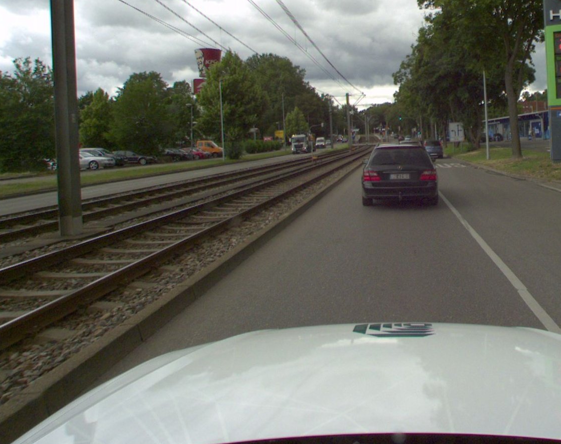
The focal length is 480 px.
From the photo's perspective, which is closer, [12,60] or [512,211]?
[512,211]

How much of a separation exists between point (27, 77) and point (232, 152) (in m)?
23.9

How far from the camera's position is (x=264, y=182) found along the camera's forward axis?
63.2ft

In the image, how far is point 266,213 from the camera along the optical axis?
1063 cm

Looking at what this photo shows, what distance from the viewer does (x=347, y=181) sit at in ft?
59.8

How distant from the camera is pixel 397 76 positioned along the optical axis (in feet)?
233

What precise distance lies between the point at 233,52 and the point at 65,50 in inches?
1851

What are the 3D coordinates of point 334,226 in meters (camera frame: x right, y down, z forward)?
(1.02, 0.09, 8.92)

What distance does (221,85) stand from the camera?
5214 cm

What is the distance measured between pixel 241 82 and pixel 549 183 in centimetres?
4288

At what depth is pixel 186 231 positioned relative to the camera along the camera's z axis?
9513 mm

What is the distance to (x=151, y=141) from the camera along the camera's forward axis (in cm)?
4923

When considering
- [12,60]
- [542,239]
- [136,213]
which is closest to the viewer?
[542,239]

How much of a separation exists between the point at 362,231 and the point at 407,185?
230 centimetres

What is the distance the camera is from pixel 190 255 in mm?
7024

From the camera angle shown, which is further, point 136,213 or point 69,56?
point 136,213

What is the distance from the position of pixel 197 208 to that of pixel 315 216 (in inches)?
115

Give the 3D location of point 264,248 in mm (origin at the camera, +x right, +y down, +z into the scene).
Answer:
(-169, 356, 7440)

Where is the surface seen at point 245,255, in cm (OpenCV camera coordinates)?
(-39, 40, 678)

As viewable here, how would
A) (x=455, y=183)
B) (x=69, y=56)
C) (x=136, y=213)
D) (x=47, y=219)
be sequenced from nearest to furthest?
(x=69, y=56) → (x=136, y=213) → (x=47, y=219) → (x=455, y=183)

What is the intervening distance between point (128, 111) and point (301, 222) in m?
43.5

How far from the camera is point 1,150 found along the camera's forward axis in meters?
34.1

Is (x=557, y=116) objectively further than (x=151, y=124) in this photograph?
No
